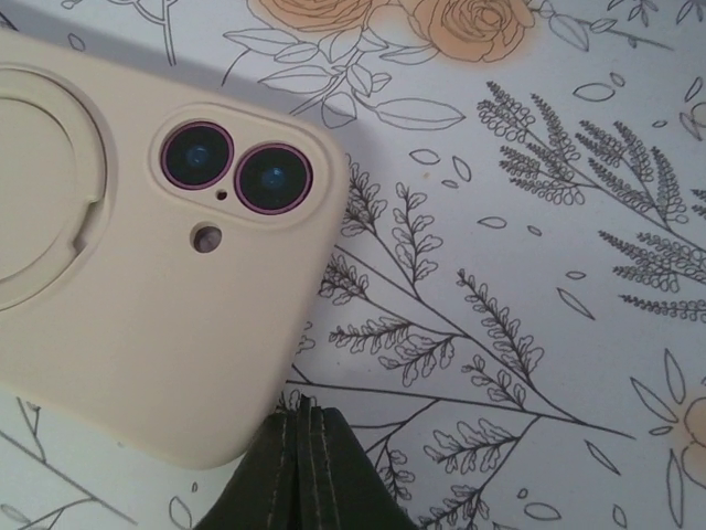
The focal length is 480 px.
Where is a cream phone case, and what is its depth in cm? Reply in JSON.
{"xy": [18, 262], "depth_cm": 10.2}
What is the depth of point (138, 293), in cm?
9.8
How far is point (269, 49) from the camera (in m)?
0.120
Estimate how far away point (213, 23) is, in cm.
12.4
